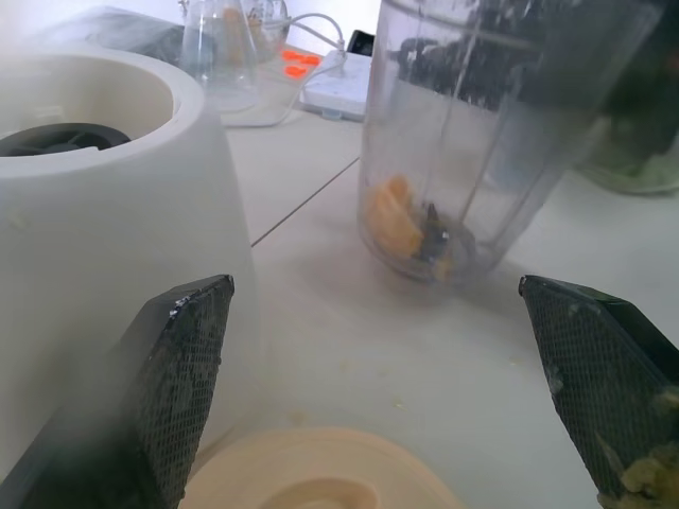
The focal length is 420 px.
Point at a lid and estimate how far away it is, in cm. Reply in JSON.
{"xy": [326, 467], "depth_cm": 17.8}
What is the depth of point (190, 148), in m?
0.129
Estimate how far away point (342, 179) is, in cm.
40.3
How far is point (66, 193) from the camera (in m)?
0.105
